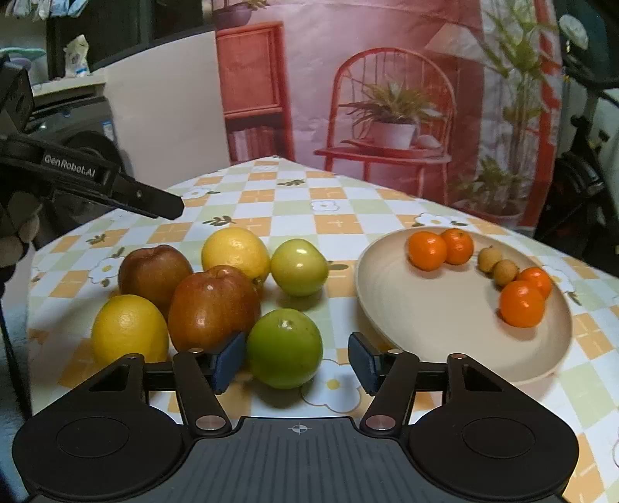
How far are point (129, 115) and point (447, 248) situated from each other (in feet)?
4.522

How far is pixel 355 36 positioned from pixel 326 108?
10.05 inches

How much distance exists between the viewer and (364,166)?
0.865m

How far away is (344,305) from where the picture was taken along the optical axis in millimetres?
230

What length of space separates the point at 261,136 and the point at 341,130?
9.58 inches

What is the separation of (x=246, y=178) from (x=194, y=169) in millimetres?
809

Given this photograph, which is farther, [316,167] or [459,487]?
[316,167]

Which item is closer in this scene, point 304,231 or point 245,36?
point 304,231

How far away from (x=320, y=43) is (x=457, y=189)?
0.659 metres

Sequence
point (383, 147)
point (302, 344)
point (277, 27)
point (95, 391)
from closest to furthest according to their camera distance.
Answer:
point (95, 391), point (302, 344), point (277, 27), point (383, 147)

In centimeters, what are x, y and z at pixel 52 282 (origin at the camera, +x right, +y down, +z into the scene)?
(-32.2, 1.6, 27.9)

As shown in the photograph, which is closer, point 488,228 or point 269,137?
point 488,228

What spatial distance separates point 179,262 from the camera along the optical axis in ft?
0.697

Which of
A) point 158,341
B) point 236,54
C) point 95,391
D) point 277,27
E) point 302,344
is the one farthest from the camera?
point 236,54

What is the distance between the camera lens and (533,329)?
0.174 meters

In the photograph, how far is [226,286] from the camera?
17.4 centimetres

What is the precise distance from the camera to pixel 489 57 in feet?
1.903

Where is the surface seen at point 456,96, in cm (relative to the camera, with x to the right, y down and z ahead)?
(50.8, -55.1, 68.9)

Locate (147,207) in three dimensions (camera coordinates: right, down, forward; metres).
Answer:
(-0.103, -0.044, 0.179)

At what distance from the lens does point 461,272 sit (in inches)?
9.69

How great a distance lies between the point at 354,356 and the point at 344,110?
835 mm

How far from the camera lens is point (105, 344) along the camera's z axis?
0.470ft

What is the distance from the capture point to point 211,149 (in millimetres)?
1135
